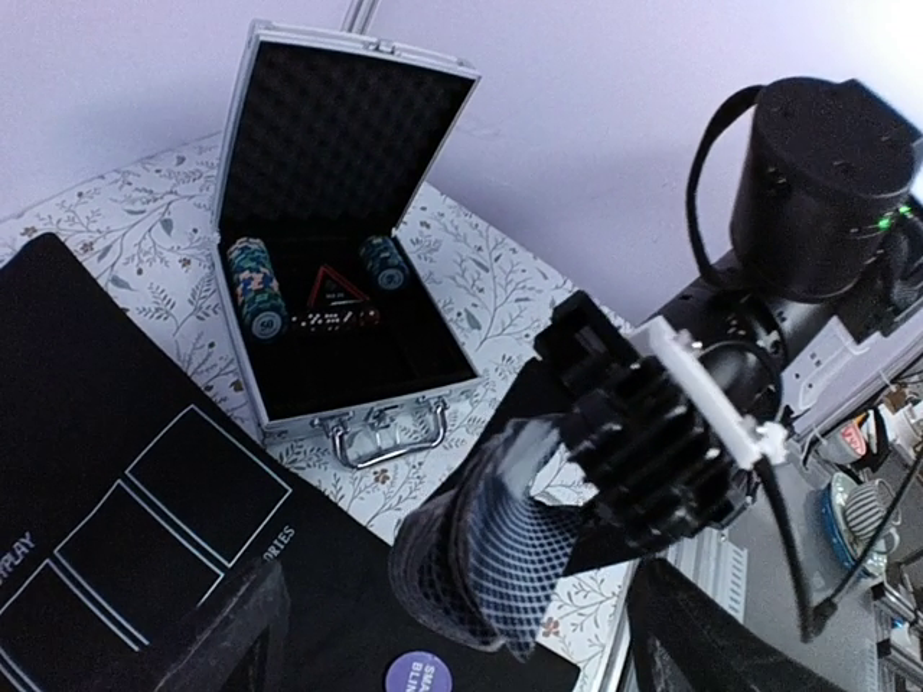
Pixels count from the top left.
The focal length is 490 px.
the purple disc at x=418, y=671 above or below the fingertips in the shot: below
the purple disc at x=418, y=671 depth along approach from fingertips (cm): 9.2
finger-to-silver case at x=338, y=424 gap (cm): 28.6
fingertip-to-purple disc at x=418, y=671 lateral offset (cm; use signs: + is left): 2.6
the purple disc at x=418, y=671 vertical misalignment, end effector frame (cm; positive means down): 23.2
